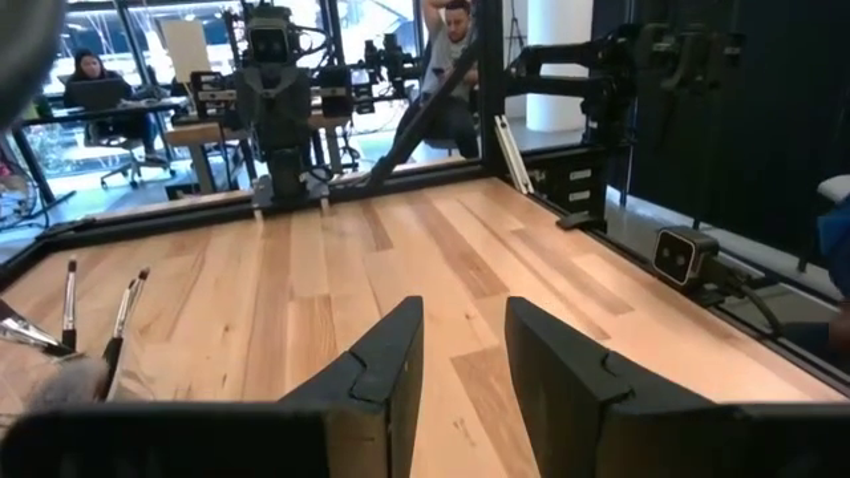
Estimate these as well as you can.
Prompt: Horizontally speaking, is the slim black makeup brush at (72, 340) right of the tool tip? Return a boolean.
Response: false

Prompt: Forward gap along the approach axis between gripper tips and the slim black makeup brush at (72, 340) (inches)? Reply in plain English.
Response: Still 6.6 inches.

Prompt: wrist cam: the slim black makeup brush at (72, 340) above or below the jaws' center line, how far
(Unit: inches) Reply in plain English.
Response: That's 4.6 inches down, gripper frame.

